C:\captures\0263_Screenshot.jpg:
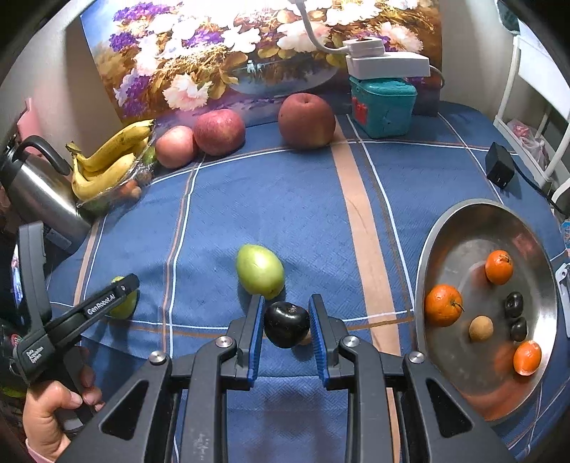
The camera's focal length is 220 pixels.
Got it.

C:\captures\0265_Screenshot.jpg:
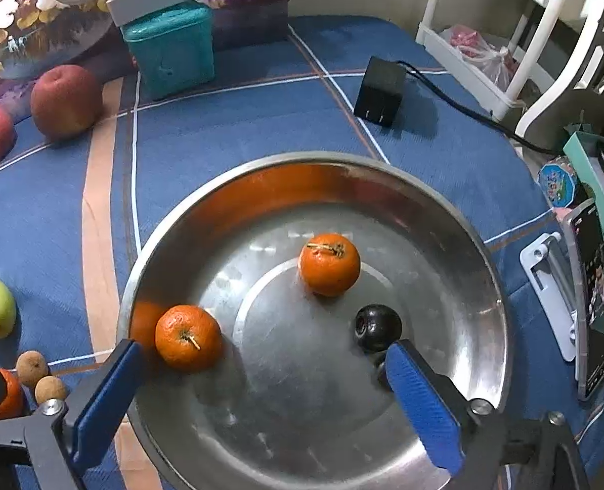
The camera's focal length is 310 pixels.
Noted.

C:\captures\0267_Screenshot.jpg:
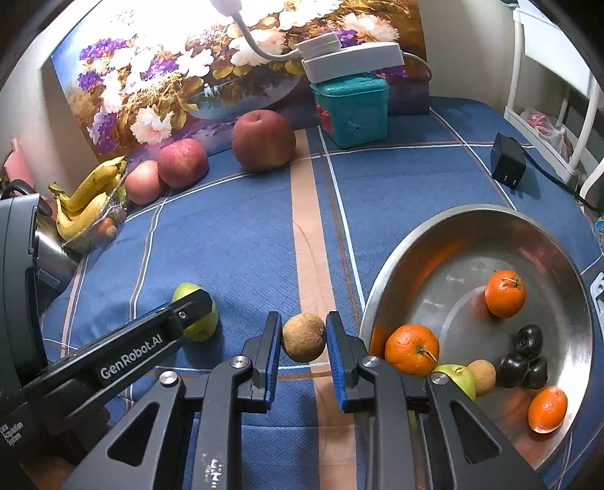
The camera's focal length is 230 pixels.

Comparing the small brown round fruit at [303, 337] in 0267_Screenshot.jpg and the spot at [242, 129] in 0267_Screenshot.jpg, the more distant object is the spot at [242, 129] in 0267_Screenshot.jpg.
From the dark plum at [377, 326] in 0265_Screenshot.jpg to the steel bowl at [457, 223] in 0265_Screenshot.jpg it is 9.0 cm.
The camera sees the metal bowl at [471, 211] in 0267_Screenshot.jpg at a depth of 14.6 cm.
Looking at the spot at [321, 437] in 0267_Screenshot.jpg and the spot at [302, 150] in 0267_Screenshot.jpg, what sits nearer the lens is the spot at [321, 437] in 0267_Screenshot.jpg.
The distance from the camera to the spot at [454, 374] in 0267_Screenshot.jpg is 9.6 cm.
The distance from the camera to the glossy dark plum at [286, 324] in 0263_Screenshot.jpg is 10.8 cm.
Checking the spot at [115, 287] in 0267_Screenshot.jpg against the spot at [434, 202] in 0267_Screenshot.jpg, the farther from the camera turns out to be the spot at [115, 287] in 0267_Screenshot.jpg.
